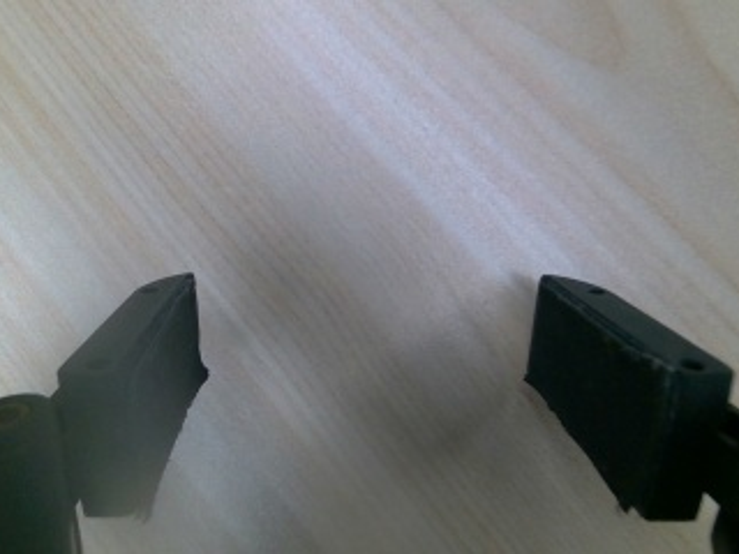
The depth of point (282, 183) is 11.4 centimetres.
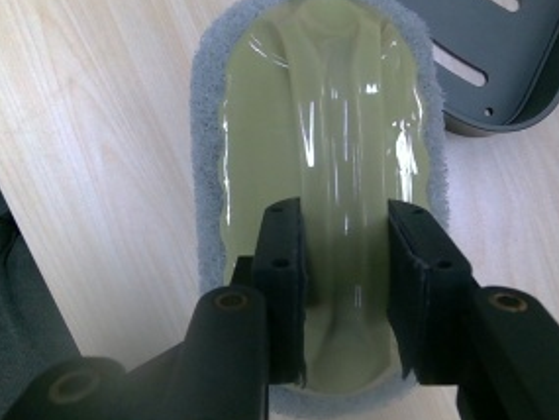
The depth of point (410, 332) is 8.2 centimetres.
